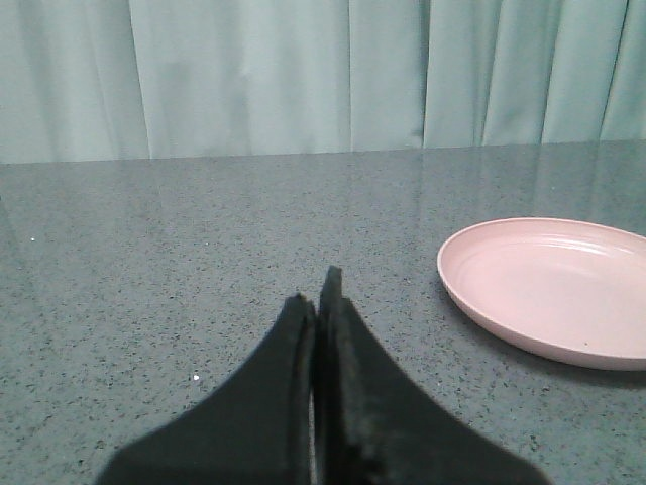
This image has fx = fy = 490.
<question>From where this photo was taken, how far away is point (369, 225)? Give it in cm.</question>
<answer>~51.8 cm</answer>
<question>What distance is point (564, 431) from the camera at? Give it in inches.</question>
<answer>~10.6 in</answer>
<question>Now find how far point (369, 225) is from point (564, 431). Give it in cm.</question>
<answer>~28.3 cm</answer>
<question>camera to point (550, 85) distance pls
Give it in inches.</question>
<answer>~29.6 in</answer>
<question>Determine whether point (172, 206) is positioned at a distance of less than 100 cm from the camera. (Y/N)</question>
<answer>Y</answer>
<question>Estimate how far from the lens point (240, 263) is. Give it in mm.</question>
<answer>~452 mm</answer>
